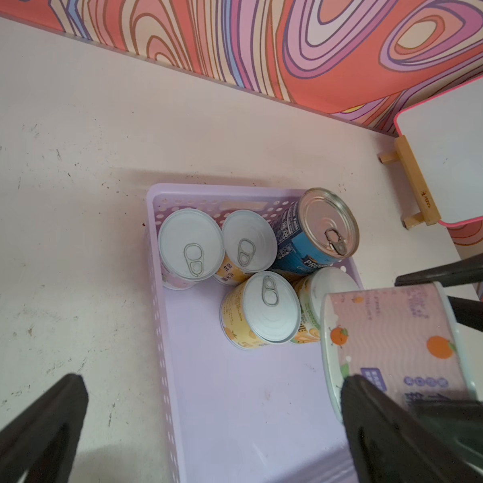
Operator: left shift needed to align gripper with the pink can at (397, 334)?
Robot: Nope
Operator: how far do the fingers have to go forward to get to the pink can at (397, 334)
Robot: 4.2cm
